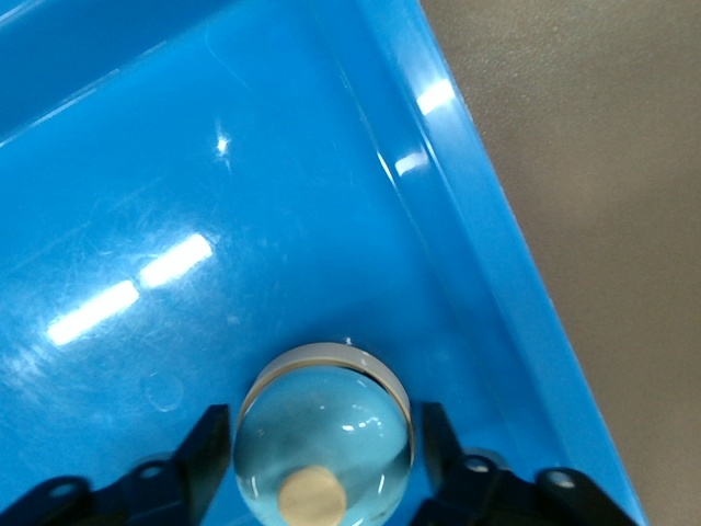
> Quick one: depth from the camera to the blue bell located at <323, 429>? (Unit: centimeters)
12.3cm
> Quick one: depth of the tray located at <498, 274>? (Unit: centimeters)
12.2cm
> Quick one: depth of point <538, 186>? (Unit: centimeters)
14.8cm
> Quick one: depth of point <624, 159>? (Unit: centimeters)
14.5cm
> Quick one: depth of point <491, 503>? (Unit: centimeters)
9.7cm
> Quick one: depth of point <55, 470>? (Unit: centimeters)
16.9cm
